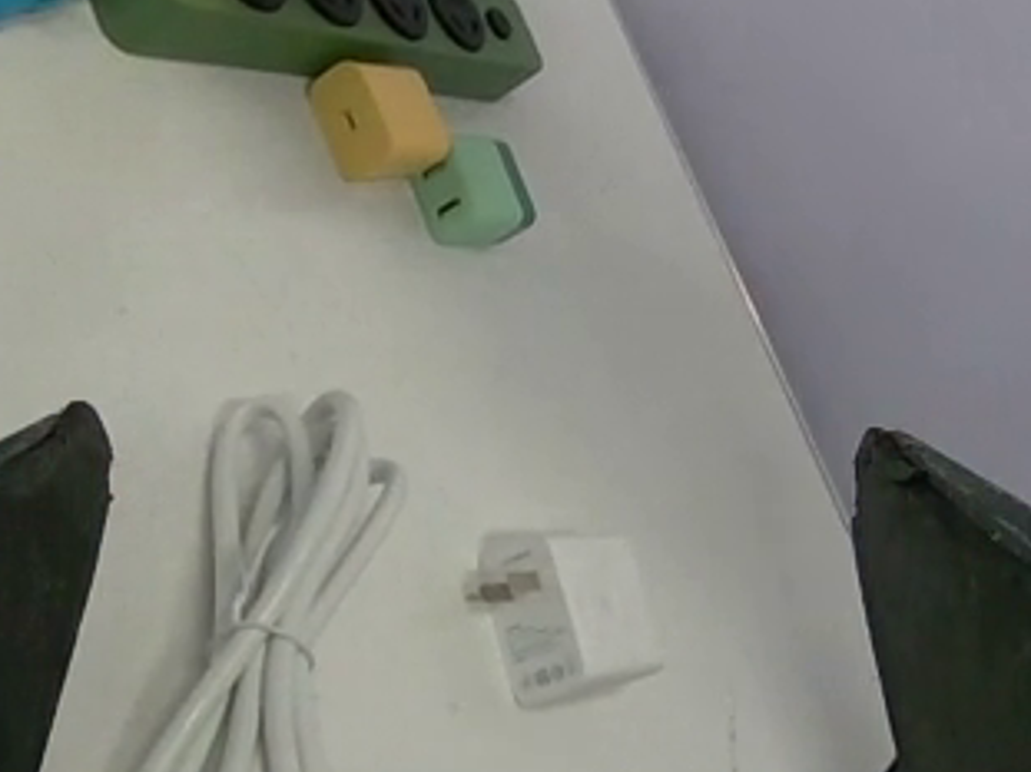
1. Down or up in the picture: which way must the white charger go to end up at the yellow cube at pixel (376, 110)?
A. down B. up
B.
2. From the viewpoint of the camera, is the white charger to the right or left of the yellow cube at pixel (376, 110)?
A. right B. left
A.
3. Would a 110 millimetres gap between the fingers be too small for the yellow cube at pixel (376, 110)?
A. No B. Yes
A.
